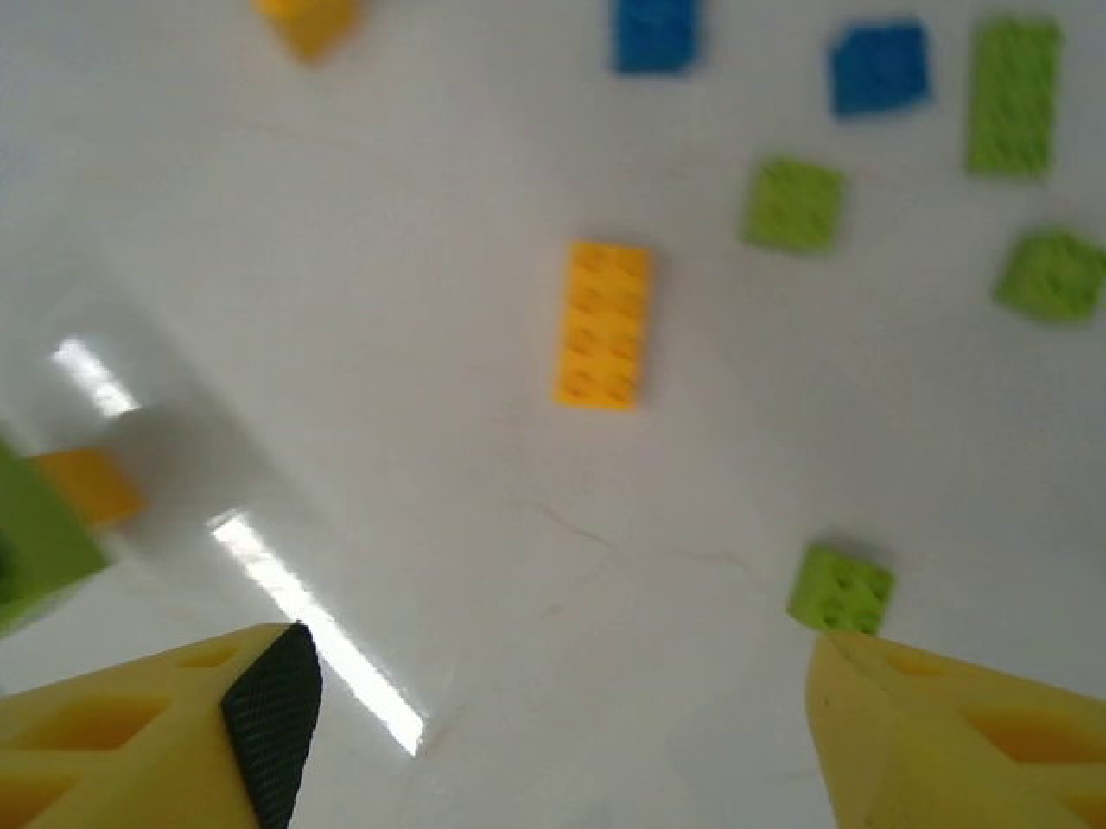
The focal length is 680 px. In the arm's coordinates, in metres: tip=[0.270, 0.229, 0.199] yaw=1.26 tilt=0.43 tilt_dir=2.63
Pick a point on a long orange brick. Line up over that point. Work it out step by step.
Long orange brick: pixel (603, 323)
Going straight down, the gripper lands at: (516, 474)
Offset right in the image: about 0.033 m
Offset up in the image: about 0.061 m
Image right, in the arm's axes = (cos(yaw), sin(yaw)) = (cos(1.26), sin(1.26)) = (0.306, 0.952)
Image up, in the arm's axes = (-sin(yaw), cos(yaw)) = (-0.952, 0.306)
Move = offset right * image right + offset up * image up = 0.033 * (0.306, 0.952) + 0.061 * (-0.952, 0.306) = (-0.048, 0.050) m
New position = tip + move = (0.270, 0.229) + (-0.048, 0.050) = (0.222, 0.279) m
Length of the move = sqrt((-0.048)^2 + 0.050^2) = 0.069 m
Already lined up (within 0.02 m)? 0.069 >= 0.02, so no
